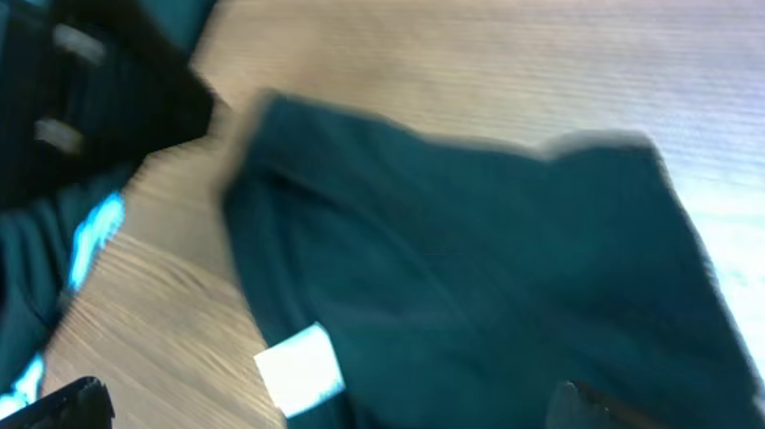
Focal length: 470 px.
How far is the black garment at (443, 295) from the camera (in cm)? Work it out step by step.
Physical size ≈ 24.5 cm
Endpoints: (247, 295), (716, 295)
Apparent size = 716 − 247 = 469 px
Distance from the camera = focal length × physical size ÷ apparent size = 470 × 24.5 ÷ 469 = 24.6 cm
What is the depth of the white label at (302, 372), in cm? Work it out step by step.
Physical size ≈ 4.2 cm
Endpoints: (286, 341), (318, 404)
Apparent size = √((318 − 286)² + (404 − 341)²) = 71 px
Distance from the camera = focal length × physical size ÷ apparent size = 470 × 4.2 ÷ 71 = 27.8 cm
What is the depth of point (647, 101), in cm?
22.6
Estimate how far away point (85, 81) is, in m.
0.115
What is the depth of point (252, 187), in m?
0.327
